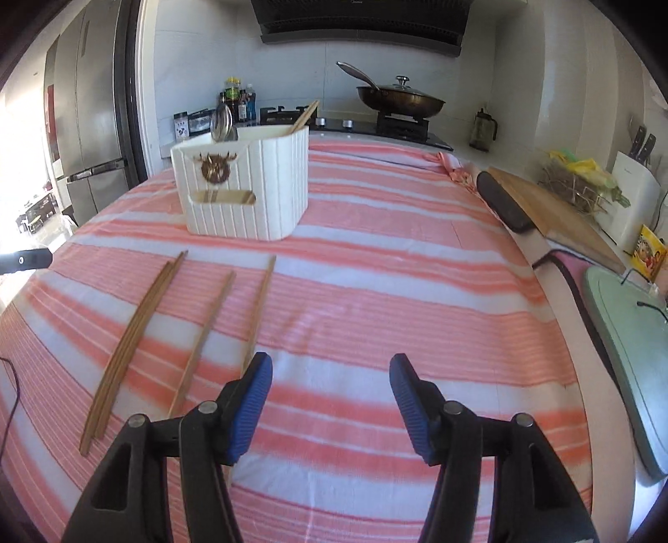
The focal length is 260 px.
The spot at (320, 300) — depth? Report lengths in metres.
0.234 m
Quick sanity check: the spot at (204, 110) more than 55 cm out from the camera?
yep
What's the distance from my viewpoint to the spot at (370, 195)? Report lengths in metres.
0.415 m
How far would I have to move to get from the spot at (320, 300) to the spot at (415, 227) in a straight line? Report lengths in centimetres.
19.1 cm
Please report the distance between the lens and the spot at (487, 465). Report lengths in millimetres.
119 mm
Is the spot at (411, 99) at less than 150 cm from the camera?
yep
